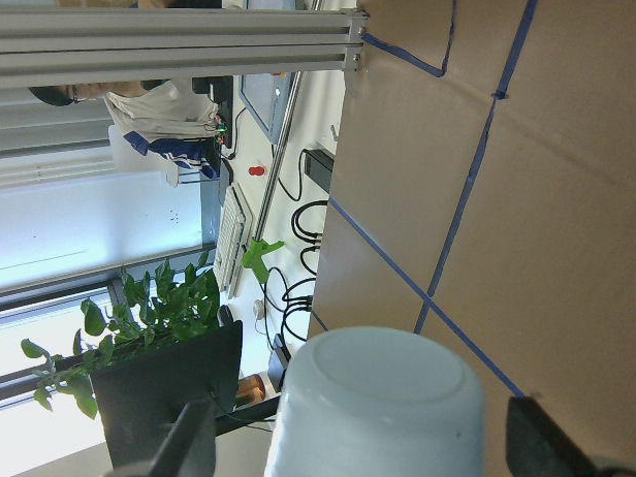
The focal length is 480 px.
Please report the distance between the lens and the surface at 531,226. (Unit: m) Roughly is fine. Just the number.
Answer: 0.43
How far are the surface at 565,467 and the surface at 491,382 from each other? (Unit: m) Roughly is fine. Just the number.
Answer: 0.43
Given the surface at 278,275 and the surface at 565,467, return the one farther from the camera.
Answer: surface at 278,275
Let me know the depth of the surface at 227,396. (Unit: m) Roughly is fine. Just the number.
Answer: 1.19
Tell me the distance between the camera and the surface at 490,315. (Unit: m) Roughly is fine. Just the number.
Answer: 0.49
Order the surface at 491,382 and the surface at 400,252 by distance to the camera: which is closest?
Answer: surface at 491,382
